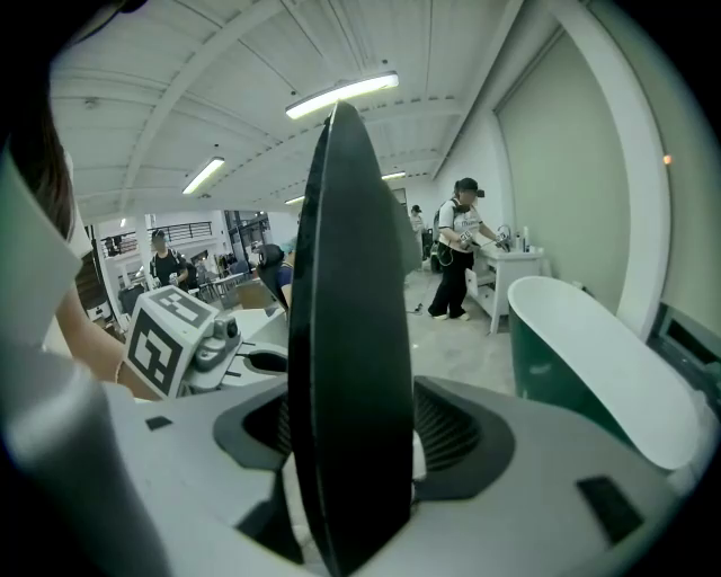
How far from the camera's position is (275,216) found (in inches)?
166.87

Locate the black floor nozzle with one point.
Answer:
[345, 281]

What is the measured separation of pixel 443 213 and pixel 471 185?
37.5 centimetres

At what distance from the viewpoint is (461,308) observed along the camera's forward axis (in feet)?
5.95

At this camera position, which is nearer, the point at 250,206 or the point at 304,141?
the point at 304,141

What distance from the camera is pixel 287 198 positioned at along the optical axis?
412.4 centimetres

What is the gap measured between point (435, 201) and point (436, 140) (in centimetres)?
178.3

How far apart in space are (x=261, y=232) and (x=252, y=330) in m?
4.22

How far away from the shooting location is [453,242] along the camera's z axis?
1.46 meters

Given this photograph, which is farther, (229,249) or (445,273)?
(229,249)

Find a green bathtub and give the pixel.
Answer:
(587, 338)

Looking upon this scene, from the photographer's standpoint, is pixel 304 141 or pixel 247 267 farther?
pixel 247 267

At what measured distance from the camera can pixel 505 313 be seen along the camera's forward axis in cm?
132.4

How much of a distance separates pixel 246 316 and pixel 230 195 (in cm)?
375.5

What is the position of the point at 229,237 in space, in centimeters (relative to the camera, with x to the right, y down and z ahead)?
(-392.0, -158.9, 415.9)

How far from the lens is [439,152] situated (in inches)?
116.38

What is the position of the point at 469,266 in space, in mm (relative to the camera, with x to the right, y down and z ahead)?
(1114, -254, 1592)

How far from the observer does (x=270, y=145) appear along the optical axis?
204.0 centimetres

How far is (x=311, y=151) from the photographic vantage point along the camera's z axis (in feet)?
8.33
